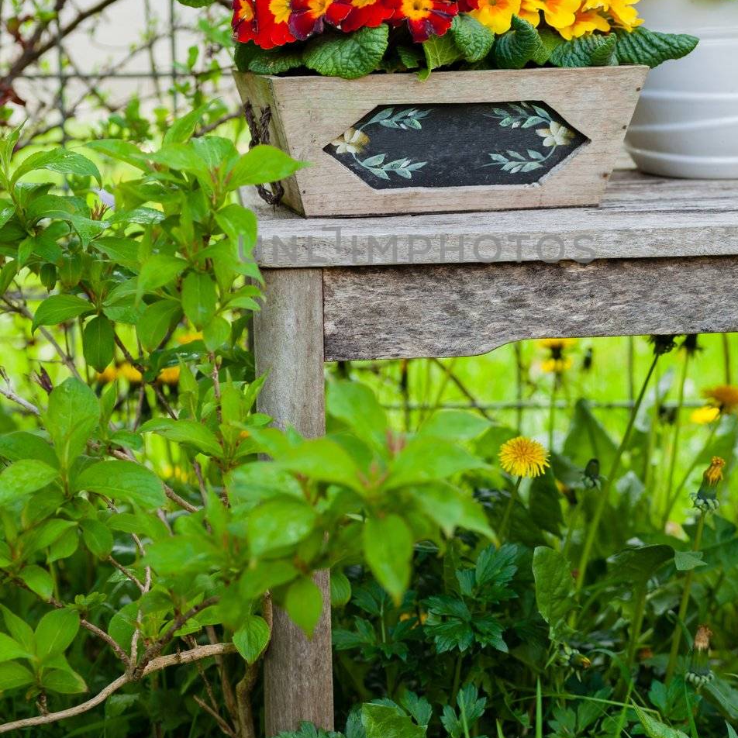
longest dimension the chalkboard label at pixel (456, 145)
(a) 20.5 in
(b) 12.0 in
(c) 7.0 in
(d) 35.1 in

(c)

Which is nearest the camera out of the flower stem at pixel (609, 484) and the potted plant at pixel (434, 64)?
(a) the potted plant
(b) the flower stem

(a)

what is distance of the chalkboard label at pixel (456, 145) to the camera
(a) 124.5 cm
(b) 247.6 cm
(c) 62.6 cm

(a)

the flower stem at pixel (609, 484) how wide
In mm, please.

4 mm

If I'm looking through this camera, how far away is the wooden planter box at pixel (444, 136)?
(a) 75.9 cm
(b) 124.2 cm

(b)

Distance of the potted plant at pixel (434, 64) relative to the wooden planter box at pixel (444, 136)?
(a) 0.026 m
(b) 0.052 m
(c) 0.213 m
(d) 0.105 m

(b)

